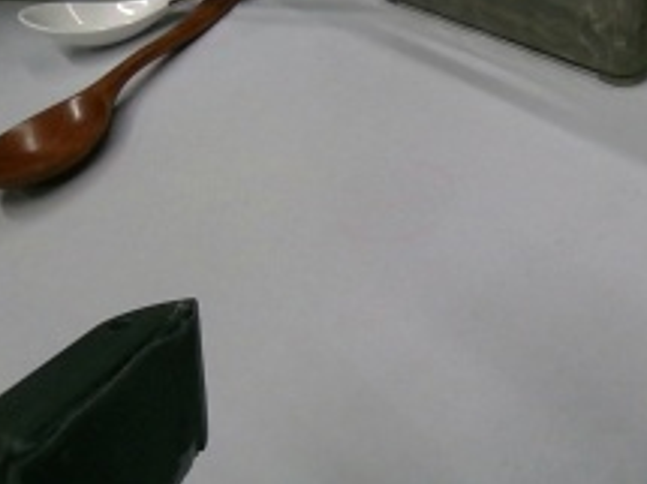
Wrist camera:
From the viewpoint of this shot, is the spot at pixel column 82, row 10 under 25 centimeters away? No.
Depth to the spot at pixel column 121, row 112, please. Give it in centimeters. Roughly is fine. About 30 centimeters.
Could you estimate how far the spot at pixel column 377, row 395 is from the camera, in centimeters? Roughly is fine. About 16 centimeters.
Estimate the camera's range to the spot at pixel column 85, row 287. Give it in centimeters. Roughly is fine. About 22 centimeters.
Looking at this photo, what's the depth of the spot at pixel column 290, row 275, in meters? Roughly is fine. About 0.20 meters.
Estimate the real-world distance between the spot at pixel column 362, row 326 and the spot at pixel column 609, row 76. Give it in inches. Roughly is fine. About 5 inches.
